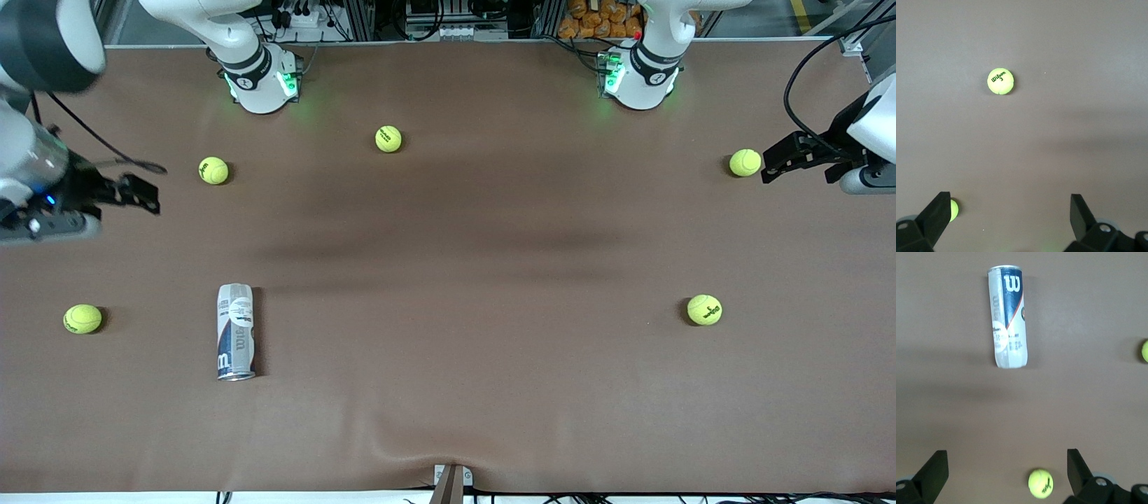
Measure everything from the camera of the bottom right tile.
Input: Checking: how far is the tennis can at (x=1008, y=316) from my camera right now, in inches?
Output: 16.8 inches.
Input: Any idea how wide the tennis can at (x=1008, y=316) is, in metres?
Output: Maybe 0.069 metres.
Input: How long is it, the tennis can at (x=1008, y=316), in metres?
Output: around 0.211 metres
